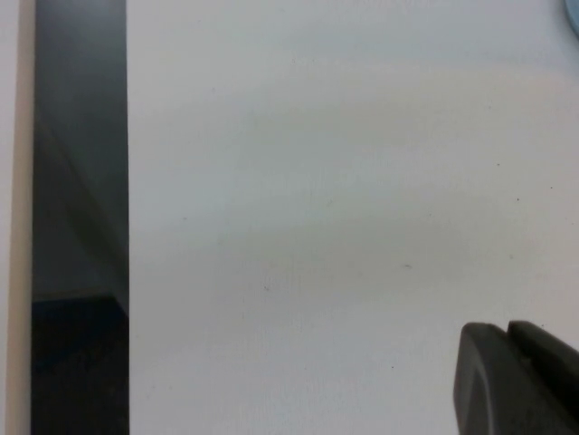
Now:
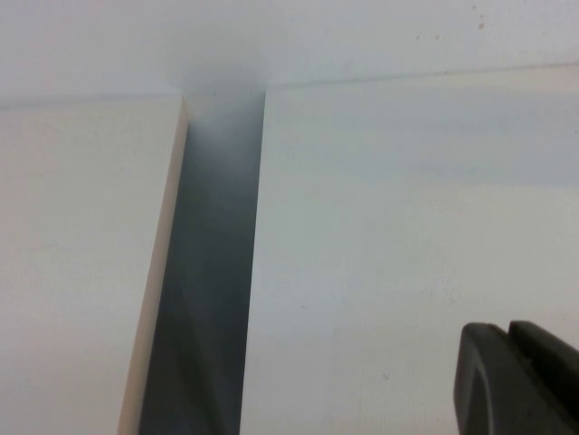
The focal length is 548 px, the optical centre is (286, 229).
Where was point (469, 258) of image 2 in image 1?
[349, 155]
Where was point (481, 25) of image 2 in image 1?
out of view
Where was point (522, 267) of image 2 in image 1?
[398, 163]
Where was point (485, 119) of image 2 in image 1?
out of view
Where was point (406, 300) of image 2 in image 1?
[288, 205]
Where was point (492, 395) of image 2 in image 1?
on the gripper
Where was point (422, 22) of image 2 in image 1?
out of view
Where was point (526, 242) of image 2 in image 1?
[404, 134]
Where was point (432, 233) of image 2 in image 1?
[316, 127]
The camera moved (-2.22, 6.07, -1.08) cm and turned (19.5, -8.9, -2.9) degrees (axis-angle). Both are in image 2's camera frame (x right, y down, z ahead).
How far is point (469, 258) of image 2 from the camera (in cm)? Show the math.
In image 1: (349, 155)
Lens distortion: small
Corrected for the turn = (349, 155) rotated by (-19.5, 8.9, 2.9) degrees = (439, 350)
Shift in y = 350 - 258 = 92 px
Pixels from centre = 350 - 229 = 121 px
Depth = (focal length × move down - pixels from centre × move ahead) / shift = (548 × 6.07 - 121 × (-1.08)) / 92 = (3326.36 - (-130.68)) / 92 = 3457.04 / 92 = 37.6 cm
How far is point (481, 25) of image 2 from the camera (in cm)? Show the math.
In image 1: out of view, so can't triangulate
Depth by eye ≈ 53.3 cm
